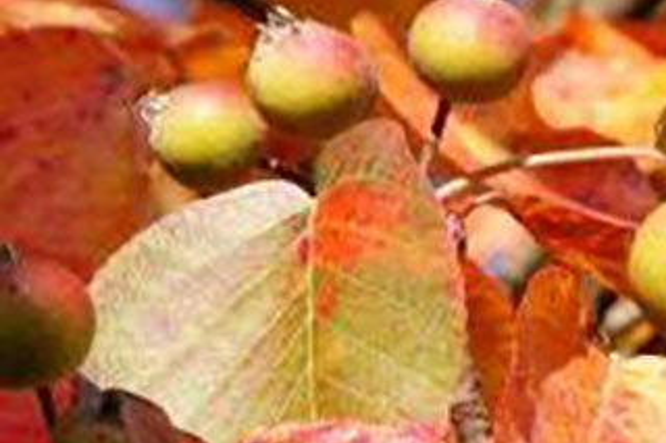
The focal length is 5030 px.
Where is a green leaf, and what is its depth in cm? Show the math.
Position in the image: (292, 300)
Opposite edges: (92, 354), (454, 263)
Size in the image = √((454 - 92)² + (354 - 263)²) = 373 px
Physical size ≈ 4.7 cm
Depth = focal length × physical size / size in the image = 5030 × 4.7 / 373 = 63.4 cm
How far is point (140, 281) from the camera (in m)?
0.635
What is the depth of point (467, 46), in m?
0.676
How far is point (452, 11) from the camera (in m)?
0.681
